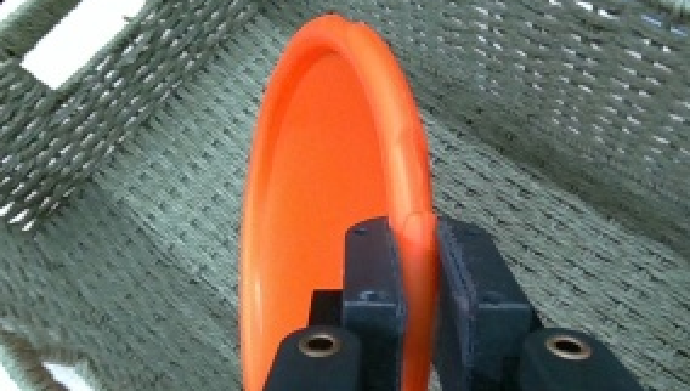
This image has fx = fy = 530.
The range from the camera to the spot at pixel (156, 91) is 370 mm.
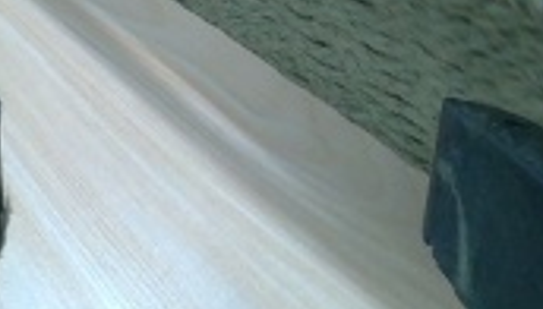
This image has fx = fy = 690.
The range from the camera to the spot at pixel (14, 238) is 279 mm.
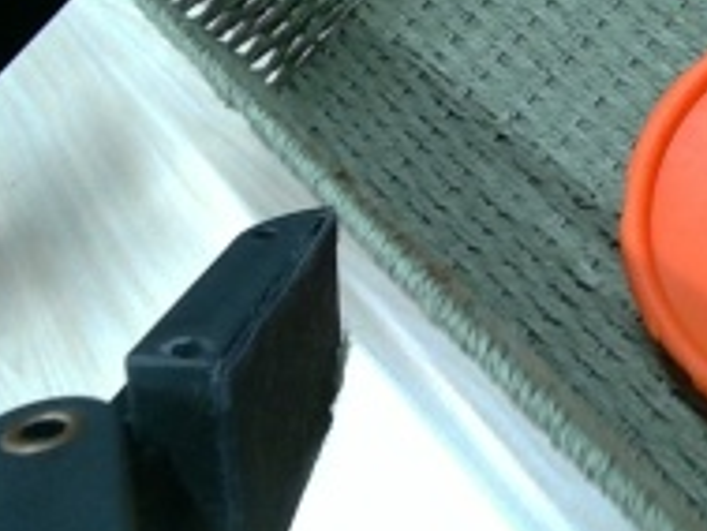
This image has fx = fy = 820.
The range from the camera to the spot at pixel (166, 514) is 76 mm.
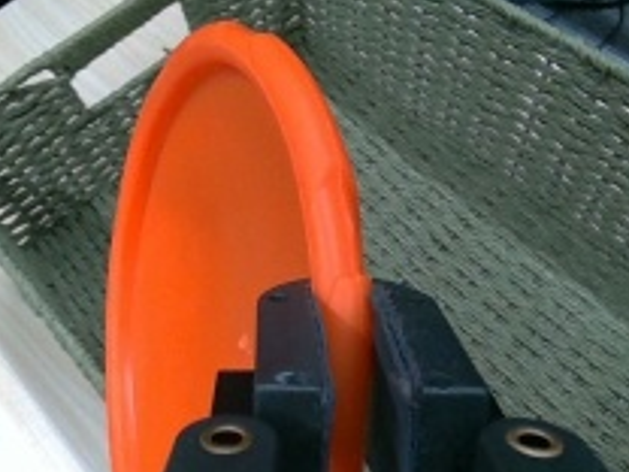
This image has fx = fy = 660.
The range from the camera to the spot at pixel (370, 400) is 91 mm.
